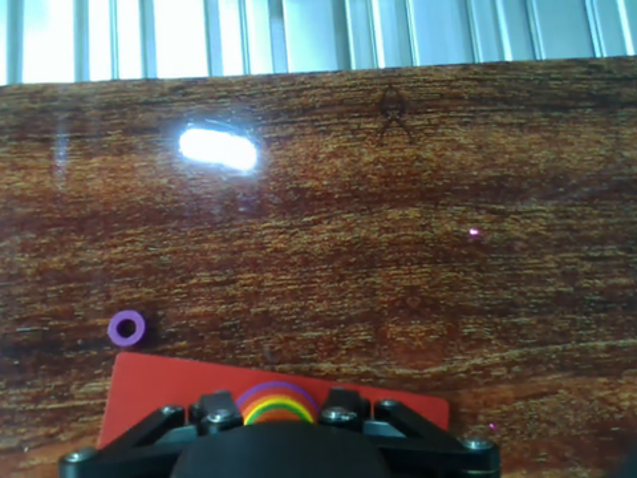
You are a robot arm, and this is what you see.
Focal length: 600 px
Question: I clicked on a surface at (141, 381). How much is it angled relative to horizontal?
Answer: 1 deg.

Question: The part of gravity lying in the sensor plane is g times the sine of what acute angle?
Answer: 13 deg.

